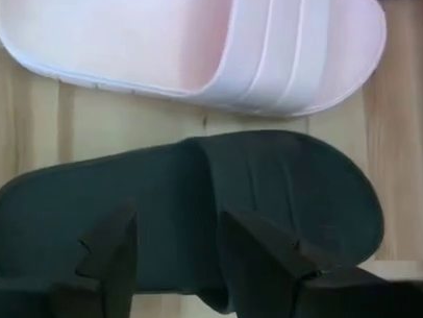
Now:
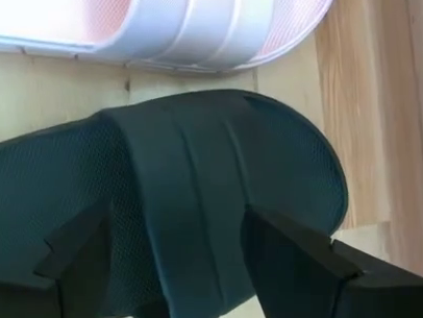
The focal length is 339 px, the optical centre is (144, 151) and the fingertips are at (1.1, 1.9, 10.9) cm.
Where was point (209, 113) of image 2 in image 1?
[267, 147]
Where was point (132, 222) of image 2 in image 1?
[206, 222]
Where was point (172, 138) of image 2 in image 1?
[238, 162]
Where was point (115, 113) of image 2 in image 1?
[195, 140]
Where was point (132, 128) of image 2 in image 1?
[211, 152]
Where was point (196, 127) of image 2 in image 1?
[256, 157]
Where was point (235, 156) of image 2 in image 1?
[285, 181]
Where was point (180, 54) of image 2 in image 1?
[248, 104]
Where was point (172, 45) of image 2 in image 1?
[242, 97]
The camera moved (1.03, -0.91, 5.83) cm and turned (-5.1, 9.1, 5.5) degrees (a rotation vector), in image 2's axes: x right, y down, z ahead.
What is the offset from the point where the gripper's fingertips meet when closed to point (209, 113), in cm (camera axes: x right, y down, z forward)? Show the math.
Same point in image 1: (267, 147)
Lens distortion: small
With the camera's turn undone = (267, 147) rotated by (5.1, -9.1, -5.5) degrees = (207, 109)
Disparity in y = 109 − 113 = -4 px, too small to triangulate
Estimated depth ≈ 14.6 cm
Right of the camera = (x − centre x) × depth ÷ focal length = (209 − 144) × 14.6 ÷ 339 = 2.8 cm
Down from the camera = (y − centre y) × depth ÷ focal length = (113 − 151) × 14.6 ÷ 339 = -1.6 cm
From the fingertips = (right, down, depth) − fingertips = (2.8, -1.6, 14.6) − (1.1, 1.9, 10.9) = (1.7, -3.5, 3.7) cm
Would the fingertips close on that exact spot? no
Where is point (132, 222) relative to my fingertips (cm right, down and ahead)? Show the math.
Same point in image 1: (206, 222)
Lens distortion: small
With the camera's turn undone = (206, 222) rotated by (5.1, -9.1, -5.5) degrees = (156, 187)
Disparity in y = 187 − 222 = -35 px
Pixels from centre = 187 − 151 = 36 px
Depth = (focal length × move down − pixels from centre × move ahead) ÷ disparity = (339 × (-0.91) − 36 × 5.83) ÷ (-35) = (-308.49 − 209.88) ÷ (-35) = -518.37 ÷ (-35) = 14.8 cm
Right of the camera = (x − centre x) × depth ÷ focal length = (132 − 144) × 14.8 ÷ 339 = -0.5 cm
Down from the camera = (y − centre y) × depth ÷ focal length = (222 − 151) × 14.8 ÷ 339 = 3.1 cm
From the fingertips = (right, down, depth) − fingertips = (-0.5, 3.1, 14.8) − (1.1, 1.9, 10.9) = (-1.6, 1.2, 3.9) cm
Would the fingertips close on that exact spot? no
